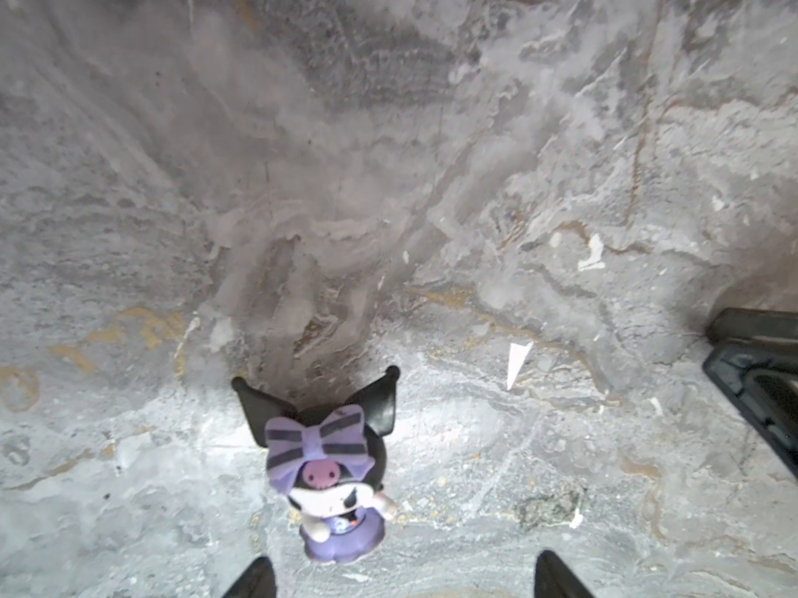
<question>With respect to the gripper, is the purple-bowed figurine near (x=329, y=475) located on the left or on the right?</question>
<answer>Left</answer>
